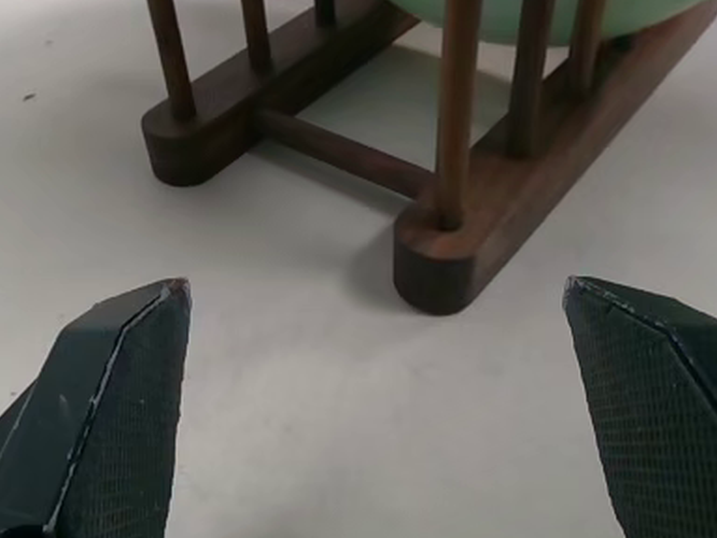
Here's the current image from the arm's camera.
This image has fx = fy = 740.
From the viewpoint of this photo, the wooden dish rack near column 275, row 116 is 0.229 m away.
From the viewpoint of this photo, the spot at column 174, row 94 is 0.213 m away.
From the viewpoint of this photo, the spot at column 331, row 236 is 0.216 m away.
